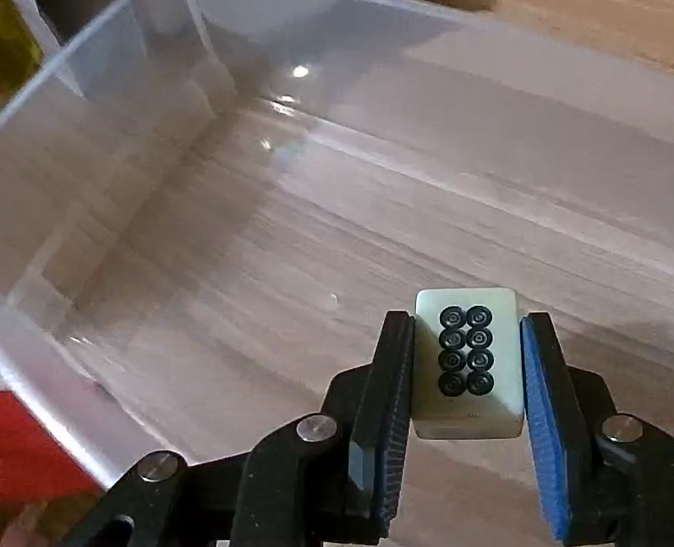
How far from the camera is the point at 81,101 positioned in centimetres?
18.6

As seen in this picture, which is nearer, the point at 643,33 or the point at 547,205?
the point at 547,205

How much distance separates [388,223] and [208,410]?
97mm

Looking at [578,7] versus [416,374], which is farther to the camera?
[578,7]

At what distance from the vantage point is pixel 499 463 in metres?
0.151

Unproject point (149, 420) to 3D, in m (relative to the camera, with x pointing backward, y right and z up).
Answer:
(-0.181, -0.071, -0.055)

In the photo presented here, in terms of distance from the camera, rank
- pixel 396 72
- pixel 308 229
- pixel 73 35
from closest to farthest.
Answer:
pixel 396 72
pixel 308 229
pixel 73 35

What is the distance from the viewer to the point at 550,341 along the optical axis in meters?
0.100

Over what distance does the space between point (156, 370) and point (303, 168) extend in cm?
10.3

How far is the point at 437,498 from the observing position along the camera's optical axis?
0.151m

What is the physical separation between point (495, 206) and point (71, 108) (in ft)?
0.570

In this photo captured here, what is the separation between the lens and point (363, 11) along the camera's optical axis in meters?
0.159

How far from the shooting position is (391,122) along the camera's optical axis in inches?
7.95

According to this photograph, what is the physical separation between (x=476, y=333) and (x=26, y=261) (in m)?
0.181

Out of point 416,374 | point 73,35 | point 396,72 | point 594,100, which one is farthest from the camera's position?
point 73,35

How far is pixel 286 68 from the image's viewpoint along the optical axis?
21.2cm

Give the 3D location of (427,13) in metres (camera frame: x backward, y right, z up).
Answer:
(-0.146, 0.025, 0.080)

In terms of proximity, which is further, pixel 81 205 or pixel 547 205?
pixel 81 205

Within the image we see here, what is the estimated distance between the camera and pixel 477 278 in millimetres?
181

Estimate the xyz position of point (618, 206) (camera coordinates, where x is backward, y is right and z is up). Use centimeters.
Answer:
(-16.8, 10.1, 2.3)

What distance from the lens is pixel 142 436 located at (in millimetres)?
179

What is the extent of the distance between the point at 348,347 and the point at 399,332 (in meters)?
0.073
